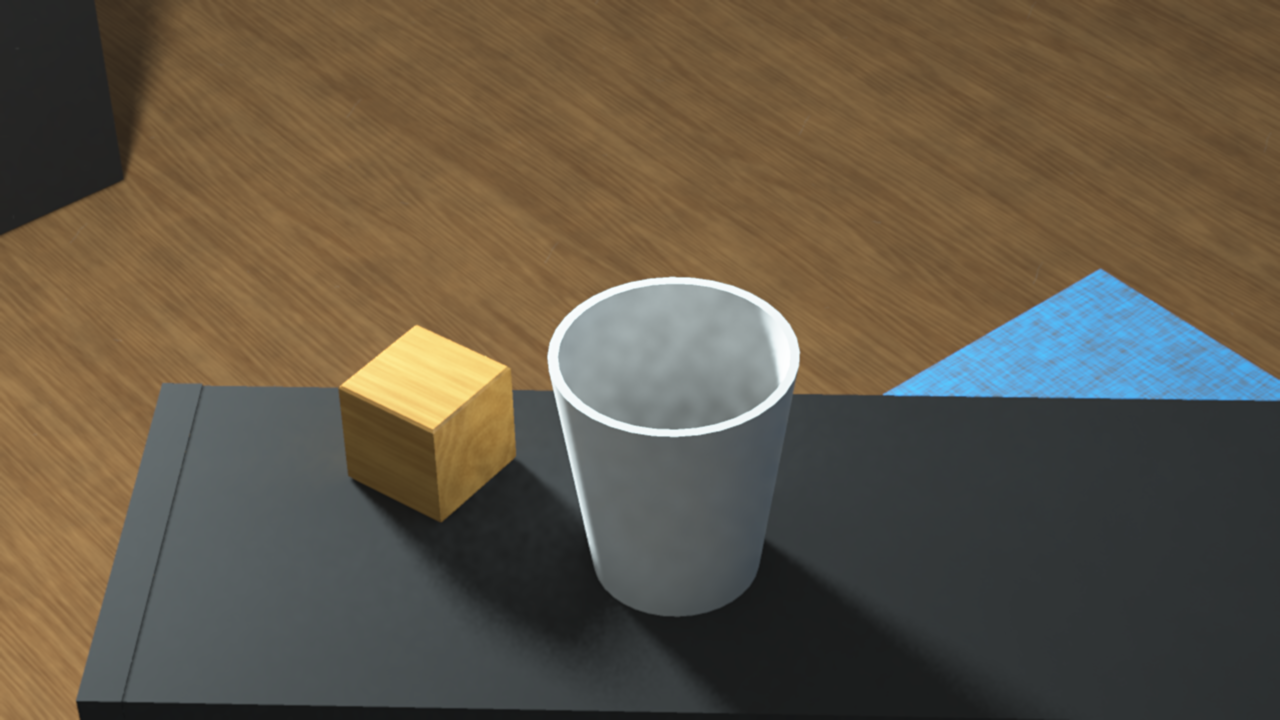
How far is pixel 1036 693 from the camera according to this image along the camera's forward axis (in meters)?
0.890

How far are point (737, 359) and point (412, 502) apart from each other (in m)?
0.125

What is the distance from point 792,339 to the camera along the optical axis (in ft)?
2.921

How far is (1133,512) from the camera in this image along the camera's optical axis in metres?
0.954

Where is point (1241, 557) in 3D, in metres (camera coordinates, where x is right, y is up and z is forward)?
(0.198, -0.065, 0.936)

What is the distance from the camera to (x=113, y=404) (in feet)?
9.261

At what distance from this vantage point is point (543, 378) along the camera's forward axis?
2842mm

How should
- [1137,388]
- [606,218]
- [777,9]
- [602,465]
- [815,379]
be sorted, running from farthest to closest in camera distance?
1. [777,9]
2. [606,218]
3. [815,379]
4. [1137,388]
5. [602,465]

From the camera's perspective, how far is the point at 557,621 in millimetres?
919

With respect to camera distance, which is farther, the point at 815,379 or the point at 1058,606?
the point at 815,379

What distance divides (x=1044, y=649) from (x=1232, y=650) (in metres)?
0.060

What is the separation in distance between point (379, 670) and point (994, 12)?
8.366 ft

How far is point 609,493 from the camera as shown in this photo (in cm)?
88.5

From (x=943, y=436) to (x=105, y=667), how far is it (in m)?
0.296

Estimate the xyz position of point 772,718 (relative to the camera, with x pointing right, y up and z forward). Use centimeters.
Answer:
(4.1, -11.2, 88.7)

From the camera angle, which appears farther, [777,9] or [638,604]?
[777,9]

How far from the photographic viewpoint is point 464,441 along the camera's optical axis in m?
0.948
